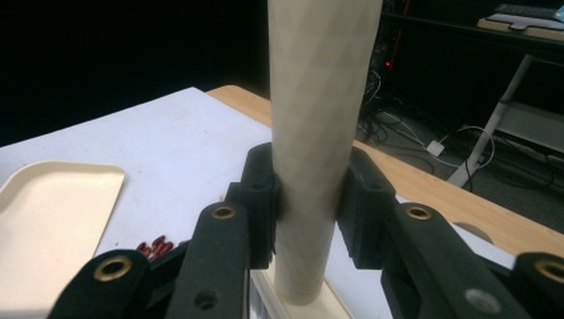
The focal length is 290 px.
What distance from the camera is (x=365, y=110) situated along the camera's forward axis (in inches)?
70.79

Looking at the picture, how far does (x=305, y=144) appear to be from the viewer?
74 millimetres

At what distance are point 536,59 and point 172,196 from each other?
142.6 centimetres

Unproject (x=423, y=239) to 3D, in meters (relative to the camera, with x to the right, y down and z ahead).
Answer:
(0.030, 0.017, 0.061)

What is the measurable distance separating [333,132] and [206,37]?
130.7cm

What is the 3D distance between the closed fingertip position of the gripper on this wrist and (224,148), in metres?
0.333

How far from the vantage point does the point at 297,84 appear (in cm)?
6.6

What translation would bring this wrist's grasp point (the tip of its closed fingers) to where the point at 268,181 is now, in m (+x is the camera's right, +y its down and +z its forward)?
(-0.013, 0.000, -0.032)

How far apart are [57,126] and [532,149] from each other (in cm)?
207.1

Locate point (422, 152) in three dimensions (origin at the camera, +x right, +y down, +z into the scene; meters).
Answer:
(0.773, -0.038, 1.582)

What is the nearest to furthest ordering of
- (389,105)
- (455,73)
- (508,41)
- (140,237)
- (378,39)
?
(140,237) → (508,41) → (455,73) → (378,39) → (389,105)

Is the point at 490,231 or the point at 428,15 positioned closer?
the point at 490,231

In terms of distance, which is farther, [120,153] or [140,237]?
[120,153]

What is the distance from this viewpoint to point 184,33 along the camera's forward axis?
1.128m

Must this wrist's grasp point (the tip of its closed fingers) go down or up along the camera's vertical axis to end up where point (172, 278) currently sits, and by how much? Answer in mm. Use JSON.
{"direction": "down", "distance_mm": 21}

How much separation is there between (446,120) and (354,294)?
160.0cm

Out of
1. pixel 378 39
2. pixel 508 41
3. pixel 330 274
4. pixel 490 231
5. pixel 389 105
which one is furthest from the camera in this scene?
pixel 389 105

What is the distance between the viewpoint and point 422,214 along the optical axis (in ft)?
0.235

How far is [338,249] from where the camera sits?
0.964ft

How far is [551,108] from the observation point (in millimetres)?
1165

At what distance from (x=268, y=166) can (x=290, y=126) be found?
20mm

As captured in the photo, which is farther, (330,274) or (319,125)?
(330,274)

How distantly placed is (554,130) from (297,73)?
1.599 metres

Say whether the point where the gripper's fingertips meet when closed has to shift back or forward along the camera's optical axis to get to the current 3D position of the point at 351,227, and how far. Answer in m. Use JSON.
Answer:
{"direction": "back", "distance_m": 0.030}

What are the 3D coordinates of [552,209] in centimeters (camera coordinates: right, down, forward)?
(118.6, 22.0, 125.7)

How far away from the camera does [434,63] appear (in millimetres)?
1541

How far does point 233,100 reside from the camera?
604 mm
